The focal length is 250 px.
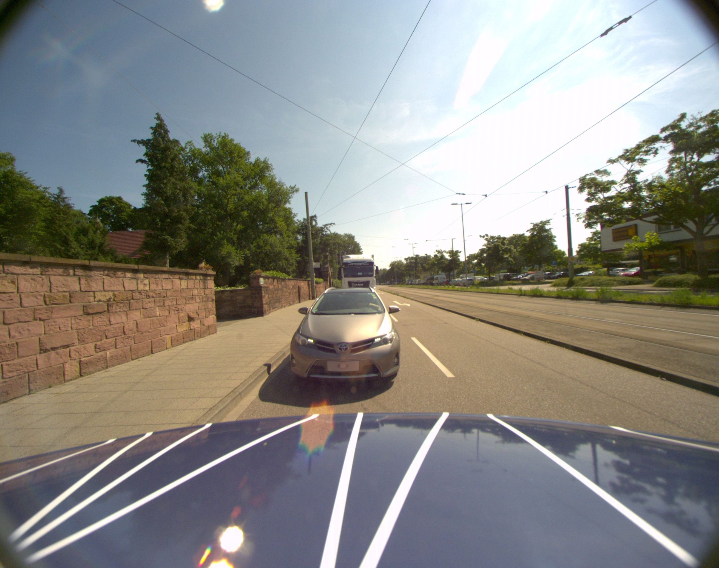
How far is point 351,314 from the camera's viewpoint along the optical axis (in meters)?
5.70

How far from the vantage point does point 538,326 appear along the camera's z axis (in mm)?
8076

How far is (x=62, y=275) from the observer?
13.1 feet

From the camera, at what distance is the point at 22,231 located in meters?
24.3

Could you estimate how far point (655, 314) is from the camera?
8.82 m

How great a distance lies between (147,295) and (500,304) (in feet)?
50.2

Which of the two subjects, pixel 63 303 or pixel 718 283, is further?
pixel 718 283

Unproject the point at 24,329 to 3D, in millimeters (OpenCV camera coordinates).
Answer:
(-4658, 595, 3500)

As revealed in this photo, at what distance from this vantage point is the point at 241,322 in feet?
39.0

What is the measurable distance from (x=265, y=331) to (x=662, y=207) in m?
26.3

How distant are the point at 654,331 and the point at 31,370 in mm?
12572

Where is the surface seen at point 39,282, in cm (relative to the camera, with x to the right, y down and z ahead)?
(-472, -6, 371)

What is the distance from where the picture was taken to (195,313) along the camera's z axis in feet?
23.4

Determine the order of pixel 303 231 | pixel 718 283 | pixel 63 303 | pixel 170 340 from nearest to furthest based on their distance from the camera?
pixel 63 303 → pixel 170 340 → pixel 718 283 → pixel 303 231

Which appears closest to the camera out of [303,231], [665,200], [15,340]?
[15,340]

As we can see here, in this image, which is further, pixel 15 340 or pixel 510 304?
pixel 510 304

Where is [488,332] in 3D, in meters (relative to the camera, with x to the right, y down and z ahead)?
(4.08, 1.46, 8.04)

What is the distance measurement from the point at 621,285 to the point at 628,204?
651cm

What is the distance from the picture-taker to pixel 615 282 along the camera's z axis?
70.8 feet

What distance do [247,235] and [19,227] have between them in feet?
81.2

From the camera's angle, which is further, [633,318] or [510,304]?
[510,304]

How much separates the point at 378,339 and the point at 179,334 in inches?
218

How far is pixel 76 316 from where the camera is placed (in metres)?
4.15
